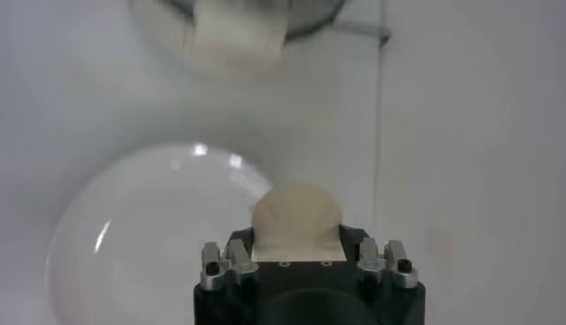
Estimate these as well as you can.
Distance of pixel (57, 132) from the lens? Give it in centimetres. 36.5 centimetres
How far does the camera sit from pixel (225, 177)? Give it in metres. 0.428 metres
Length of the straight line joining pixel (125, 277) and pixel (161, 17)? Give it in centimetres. 36.6 centimetres
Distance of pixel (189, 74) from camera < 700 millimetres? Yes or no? yes
